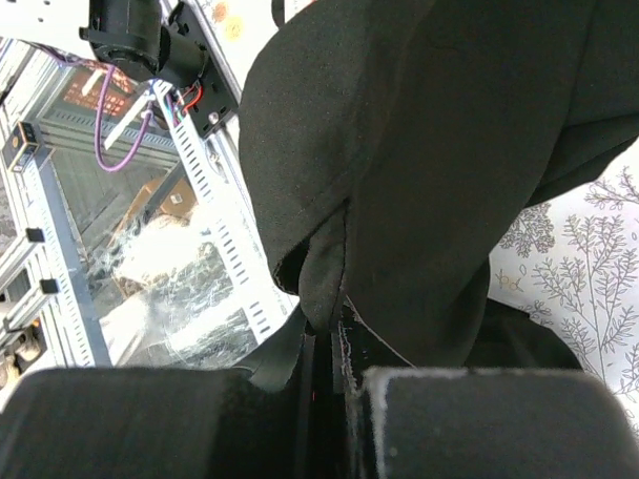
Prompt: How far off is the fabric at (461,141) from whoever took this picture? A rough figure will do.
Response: 10 inches

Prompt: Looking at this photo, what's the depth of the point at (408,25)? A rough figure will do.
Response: 5 inches

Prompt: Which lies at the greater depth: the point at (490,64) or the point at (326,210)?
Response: the point at (490,64)

